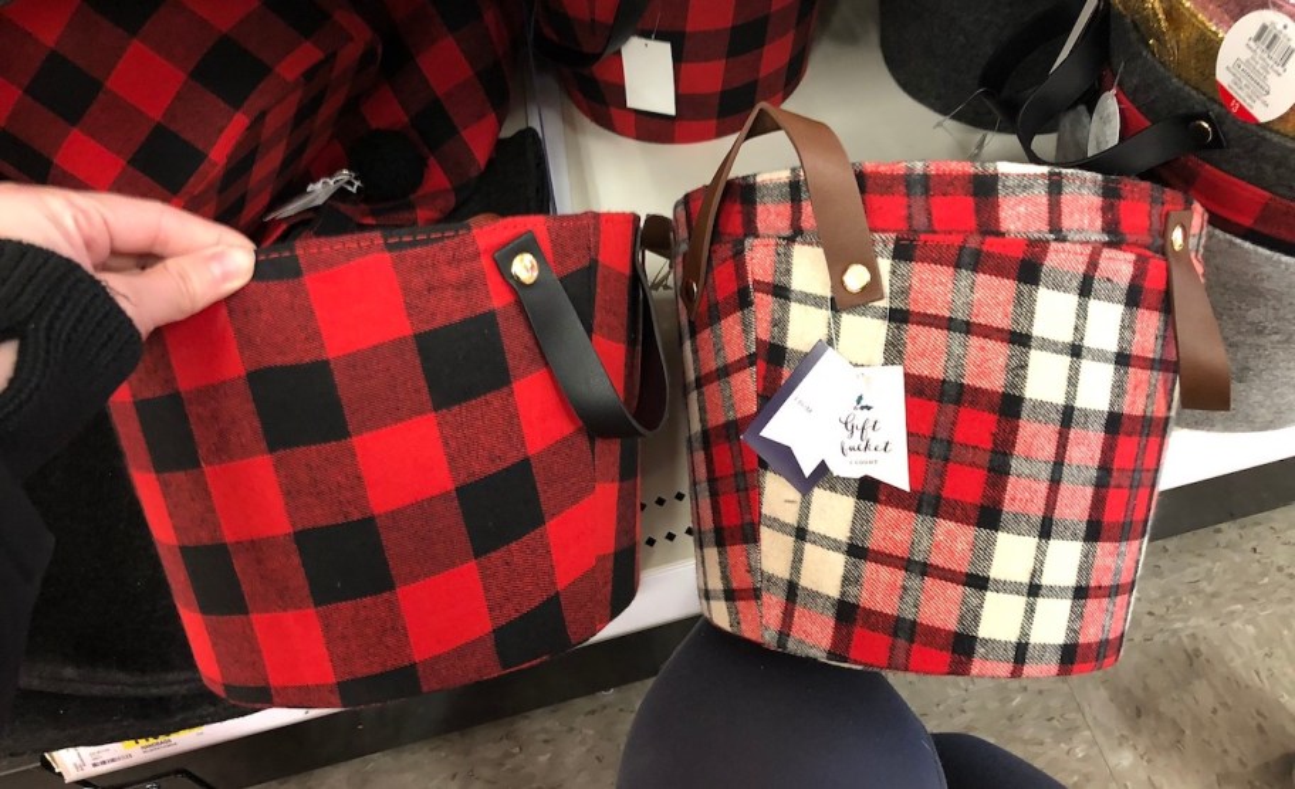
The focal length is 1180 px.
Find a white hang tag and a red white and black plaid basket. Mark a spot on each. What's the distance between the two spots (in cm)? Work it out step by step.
White hang tag: pixel (810, 409), depth ≈ 49.1 cm
Red white and black plaid basket: pixel (979, 402), depth ≈ 48.4 cm
Difference across the image ≈ 6.9 cm
Depth difference = 49.1 − 48.4 = 0.7 cm
Straight-line distance = √(difference across the image² + depth difference²) = √(6.9² + 0.7²) = 6.9 cm
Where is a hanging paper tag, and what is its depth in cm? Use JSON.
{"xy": [834, 423], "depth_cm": 49.2}
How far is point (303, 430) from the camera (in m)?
0.469
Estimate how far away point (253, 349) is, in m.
0.457
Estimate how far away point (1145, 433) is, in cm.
49.8
